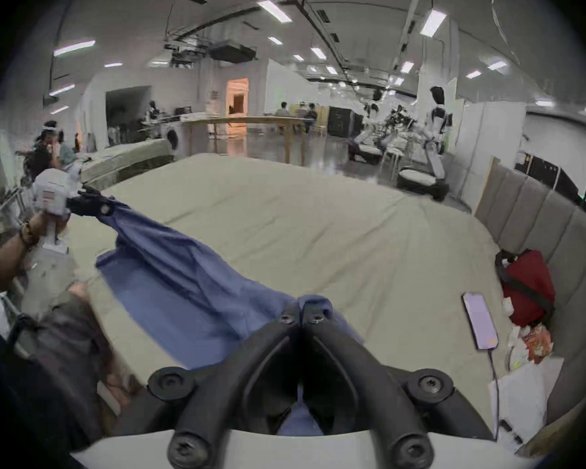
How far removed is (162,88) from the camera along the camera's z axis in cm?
436.7

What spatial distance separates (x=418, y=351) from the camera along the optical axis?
0.237m

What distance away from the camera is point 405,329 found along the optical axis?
27.6 centimetres

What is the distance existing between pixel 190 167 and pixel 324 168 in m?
2.305

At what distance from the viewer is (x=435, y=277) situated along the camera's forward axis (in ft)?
1.245

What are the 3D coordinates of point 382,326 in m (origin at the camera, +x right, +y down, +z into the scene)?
(0.157, 0.167, 0.286)

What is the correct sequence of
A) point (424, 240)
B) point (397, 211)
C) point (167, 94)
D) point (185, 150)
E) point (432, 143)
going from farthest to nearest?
point (167, 94)
point (185, 150)
point (432, 143)
point (397, 211)
point (424, 240)

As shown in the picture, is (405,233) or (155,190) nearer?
(405,233)

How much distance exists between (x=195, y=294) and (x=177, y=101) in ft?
27.262

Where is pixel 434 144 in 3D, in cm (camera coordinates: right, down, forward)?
(172.7, -109.4, 168.1)

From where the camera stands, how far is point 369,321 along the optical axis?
295mm

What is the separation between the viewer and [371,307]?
320mm

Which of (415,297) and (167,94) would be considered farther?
(167,94)

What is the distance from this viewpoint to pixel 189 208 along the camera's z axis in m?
0.580

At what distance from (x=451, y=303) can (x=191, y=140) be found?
10.340 feet

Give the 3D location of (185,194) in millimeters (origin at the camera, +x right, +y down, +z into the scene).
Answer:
(-440, -160, 676)

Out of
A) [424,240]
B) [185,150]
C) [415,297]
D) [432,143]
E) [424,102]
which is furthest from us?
[424,102]

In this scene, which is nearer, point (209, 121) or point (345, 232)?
point (345, 232)

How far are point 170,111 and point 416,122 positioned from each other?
7766 millimetres

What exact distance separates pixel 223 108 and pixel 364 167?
22.477 feet

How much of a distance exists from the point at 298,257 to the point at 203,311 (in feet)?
0.778

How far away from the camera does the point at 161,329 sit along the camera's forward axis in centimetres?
23.8

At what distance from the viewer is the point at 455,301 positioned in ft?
1.023
